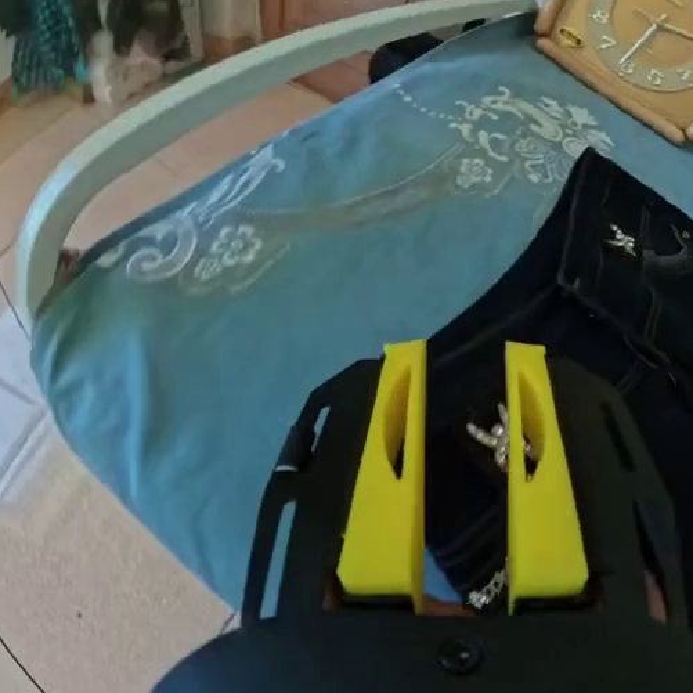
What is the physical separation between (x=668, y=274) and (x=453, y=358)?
0.265 metres

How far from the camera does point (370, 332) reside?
0.846 ft

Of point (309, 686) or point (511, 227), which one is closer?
point (309, 686)

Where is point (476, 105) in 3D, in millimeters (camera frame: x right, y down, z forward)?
(136, -286, 390)

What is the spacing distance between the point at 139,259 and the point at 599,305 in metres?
0.352

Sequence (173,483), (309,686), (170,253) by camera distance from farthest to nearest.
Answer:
1. (170,253)
2. (173,483)
3. (309,686)

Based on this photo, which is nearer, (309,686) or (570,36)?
(309,686)

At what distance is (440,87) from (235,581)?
0.509 m

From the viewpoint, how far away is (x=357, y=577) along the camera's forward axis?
2.46 inches

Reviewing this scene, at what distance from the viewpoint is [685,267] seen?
0.297 metres

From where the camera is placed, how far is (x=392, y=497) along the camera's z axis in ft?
0.245

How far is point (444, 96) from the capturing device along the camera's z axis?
391 millimetres

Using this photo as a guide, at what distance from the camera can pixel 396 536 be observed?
6.7 centimetres

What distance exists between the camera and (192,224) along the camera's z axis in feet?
0.940

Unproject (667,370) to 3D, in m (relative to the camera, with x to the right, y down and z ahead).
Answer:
(0.252, 0.018, 0.236)

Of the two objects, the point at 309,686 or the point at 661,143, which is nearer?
the point at 309,686

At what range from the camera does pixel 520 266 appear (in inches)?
11.29

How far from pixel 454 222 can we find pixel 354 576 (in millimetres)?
297

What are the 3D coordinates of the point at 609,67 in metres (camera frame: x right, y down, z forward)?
(0.394, -0.479, 0.442)

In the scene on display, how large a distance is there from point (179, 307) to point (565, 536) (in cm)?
25.5

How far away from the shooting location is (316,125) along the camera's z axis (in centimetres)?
34.8

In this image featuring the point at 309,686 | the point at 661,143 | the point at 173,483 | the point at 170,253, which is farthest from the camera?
the point at 661,143

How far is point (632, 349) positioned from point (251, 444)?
0.283 m
